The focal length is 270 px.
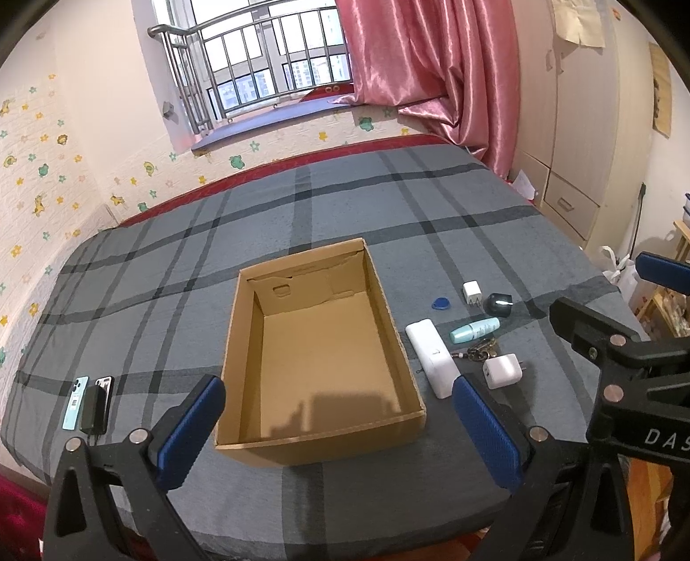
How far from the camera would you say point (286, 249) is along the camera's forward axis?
649 mm

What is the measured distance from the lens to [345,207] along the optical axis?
2.461ft

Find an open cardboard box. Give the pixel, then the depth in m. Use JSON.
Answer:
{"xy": [234, 345], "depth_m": 0.340}

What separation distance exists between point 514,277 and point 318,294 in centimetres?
38.1

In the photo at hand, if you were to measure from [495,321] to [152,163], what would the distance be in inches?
66.60

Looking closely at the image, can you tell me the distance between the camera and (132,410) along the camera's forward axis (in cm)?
36.8

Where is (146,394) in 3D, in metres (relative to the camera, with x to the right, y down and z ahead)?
(-0.386, 0.216, 0.396)

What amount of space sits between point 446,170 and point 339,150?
0.64 metres

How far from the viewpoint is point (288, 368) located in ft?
1.36

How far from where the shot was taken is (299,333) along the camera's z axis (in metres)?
0.46

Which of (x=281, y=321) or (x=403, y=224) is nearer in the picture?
(x=281, y=321)

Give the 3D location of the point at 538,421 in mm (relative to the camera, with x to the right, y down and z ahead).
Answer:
(266, 185, 266)

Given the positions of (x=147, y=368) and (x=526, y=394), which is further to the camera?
(x=147, y=368)

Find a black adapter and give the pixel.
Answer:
(95, 410)

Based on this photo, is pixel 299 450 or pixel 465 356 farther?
pixel 465 356

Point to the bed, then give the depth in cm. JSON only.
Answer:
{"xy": [323, 212], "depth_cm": 74.4}

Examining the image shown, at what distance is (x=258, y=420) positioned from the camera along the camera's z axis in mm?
341

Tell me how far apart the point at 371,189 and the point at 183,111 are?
1.33 meters

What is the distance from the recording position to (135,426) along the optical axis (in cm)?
34.2

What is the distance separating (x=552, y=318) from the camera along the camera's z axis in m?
0.10
